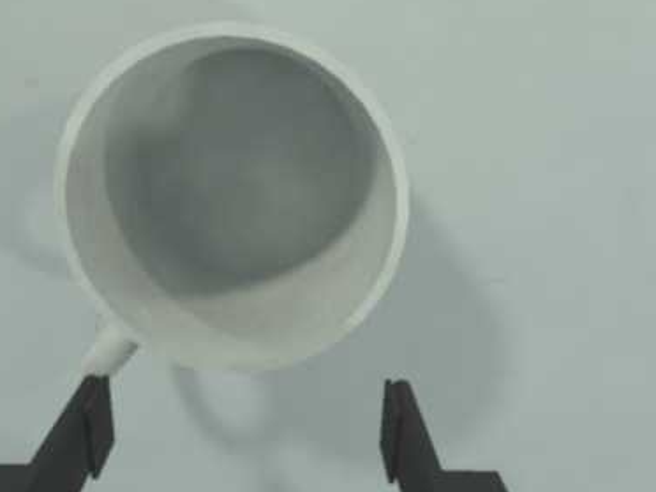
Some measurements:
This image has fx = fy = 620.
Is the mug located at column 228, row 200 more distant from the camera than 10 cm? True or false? true
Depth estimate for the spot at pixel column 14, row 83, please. The camera is separated from the spot at pixel column 14, row 83 by 23 cm.
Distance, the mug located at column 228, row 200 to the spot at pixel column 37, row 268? distance from the mug located at column 228, row 200 to the spot at pixel column 37, row 268 is roughly 8 cm
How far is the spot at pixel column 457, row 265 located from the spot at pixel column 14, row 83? The Euclidean distance from the spot at pixel column 457, row 265 to the spot at pixel column 14, row 83 measures 18 cm.
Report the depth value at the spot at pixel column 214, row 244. The range from the camera to the spot at pixel column 214, row 244 is 24 cm.
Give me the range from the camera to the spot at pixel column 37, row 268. The depth of the spot at pixel column 37, row 268 is 24 cm.
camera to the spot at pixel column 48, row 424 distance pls The spot at pixel column 48, row 424 has a depth from the camera of 26 cm.
